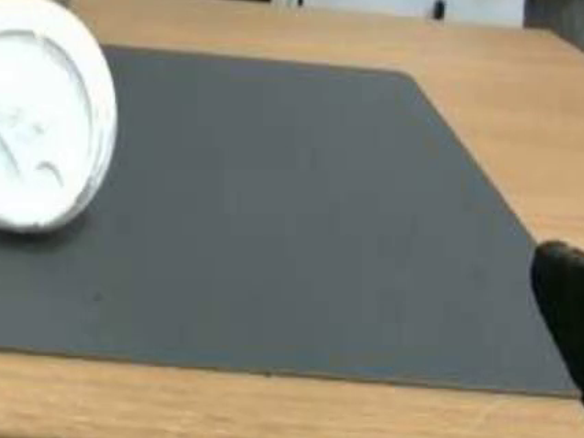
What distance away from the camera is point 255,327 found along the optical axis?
0.277m

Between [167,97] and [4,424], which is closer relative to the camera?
[4,424]

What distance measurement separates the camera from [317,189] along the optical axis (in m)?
0.391

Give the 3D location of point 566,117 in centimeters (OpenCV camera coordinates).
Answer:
(21.0, -5.9, 54.8)

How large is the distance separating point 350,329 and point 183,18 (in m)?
0.480

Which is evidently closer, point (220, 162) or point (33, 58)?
point (33, 58)

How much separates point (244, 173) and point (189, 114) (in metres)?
0.091

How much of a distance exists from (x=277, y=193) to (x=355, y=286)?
0.087 meters

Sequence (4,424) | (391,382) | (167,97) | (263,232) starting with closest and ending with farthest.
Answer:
1. (4,424)
2. (391,382)
3. (263,232)
4. (167,97)

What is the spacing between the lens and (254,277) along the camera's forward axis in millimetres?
307

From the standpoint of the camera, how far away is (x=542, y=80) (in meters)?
0.632

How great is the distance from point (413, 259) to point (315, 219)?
53 millimetres

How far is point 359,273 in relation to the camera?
0.321 m

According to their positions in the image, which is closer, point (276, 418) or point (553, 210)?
point (276, 418)

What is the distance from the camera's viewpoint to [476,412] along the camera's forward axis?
10.02 inches

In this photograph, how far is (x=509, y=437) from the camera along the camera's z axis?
24.6cm

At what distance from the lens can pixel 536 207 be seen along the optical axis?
40.3 cm

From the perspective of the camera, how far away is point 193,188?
373mm

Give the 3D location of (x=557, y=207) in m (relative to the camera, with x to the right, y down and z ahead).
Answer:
(0.151, -0.005, 0.406)

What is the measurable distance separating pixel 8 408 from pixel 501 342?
0.198 m

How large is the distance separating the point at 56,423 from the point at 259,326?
9.1 centimetres

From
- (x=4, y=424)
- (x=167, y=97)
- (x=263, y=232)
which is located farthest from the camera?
(x=167, y=97)

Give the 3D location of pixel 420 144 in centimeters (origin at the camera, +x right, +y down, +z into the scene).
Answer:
(8.4, -3.8, 46.5)
